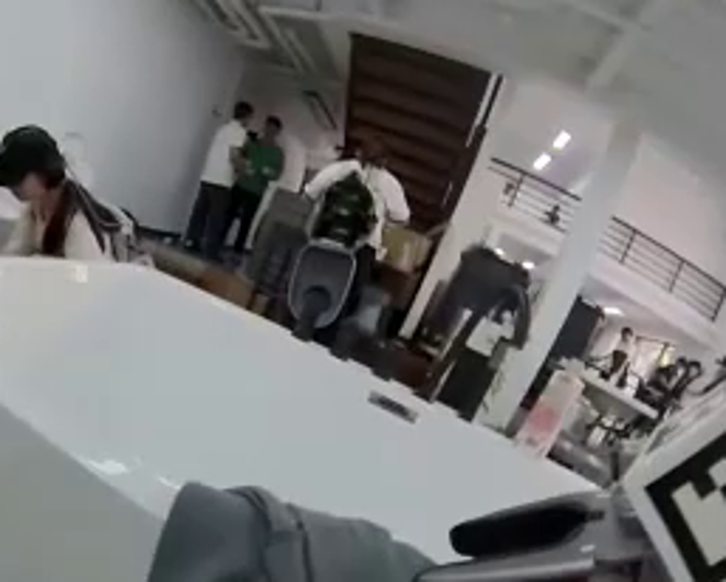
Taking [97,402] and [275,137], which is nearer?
[97,402]

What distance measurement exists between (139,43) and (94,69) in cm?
50.9

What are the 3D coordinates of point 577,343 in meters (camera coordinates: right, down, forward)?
(1.753, 0.366, 3.434)

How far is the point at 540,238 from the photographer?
26.315 ft

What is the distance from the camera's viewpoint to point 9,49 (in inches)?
74.03

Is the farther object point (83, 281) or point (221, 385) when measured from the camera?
point (221, 385)

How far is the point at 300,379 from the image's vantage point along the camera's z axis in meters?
0.867

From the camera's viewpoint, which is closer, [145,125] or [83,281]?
[83,281]

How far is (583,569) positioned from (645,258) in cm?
928.2

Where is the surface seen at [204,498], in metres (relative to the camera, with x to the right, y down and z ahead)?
(-0.100, 0.135, 0.241)

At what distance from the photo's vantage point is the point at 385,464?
810 mm

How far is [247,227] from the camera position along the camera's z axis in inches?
189.09

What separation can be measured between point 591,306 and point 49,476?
378.8 centimetres

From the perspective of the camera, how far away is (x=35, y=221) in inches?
48.67

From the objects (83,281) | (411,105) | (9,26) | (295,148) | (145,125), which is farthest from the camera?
(295,148)

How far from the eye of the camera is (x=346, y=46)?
3807mm

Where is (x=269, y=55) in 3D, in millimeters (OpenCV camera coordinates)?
(-911, -2647, 4538)

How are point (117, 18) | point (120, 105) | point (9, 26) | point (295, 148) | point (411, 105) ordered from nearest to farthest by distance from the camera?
point (9, 26) → point (117, 18) → point (120, 105) → point (411, 105) → point (295, 148)

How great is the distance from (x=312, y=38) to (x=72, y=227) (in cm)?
343.8

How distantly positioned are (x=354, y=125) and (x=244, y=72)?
140.7 cm

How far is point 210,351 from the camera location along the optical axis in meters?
0.896

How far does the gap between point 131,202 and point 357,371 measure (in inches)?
134.43

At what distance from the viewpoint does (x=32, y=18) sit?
6.410ft
